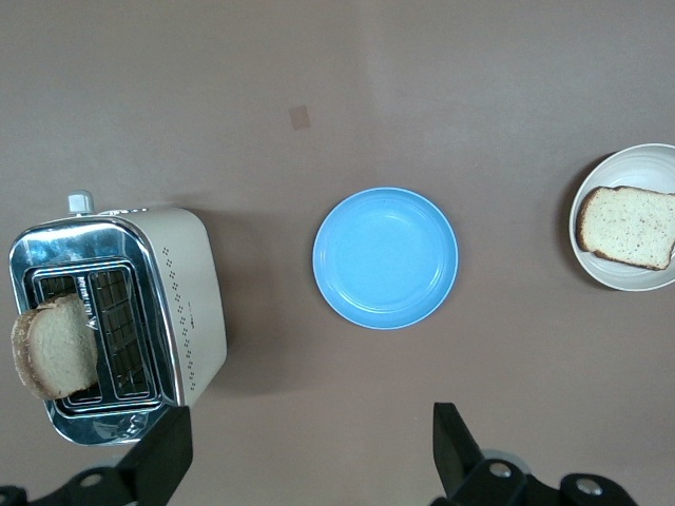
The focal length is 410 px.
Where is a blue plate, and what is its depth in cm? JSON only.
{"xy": [385, 258], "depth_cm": 57.6}
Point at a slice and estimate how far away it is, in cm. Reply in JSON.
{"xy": [53, 337], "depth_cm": 40.1}
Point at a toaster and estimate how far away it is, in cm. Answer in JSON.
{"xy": [139, 268], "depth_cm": 40.9}
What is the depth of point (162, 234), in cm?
44.7
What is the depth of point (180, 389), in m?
0.438
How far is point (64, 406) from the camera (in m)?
0.436
